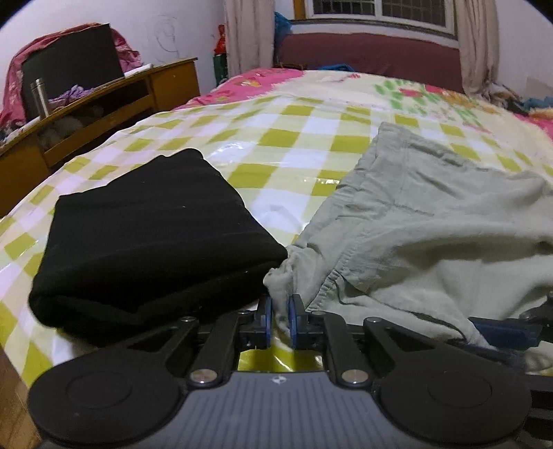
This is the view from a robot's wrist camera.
Where in the image do you see a maroon sofa, and how far from the camera (in cm)?

(373, 52), 154.9 cm

Do you see a wooden desk anywhere? (Y/N)

Y

depth from camera for the spot at pixel (214, 280)
Tell me briefly.

The spot at pixel (214, 280) sits 16.8 cm from the camera.

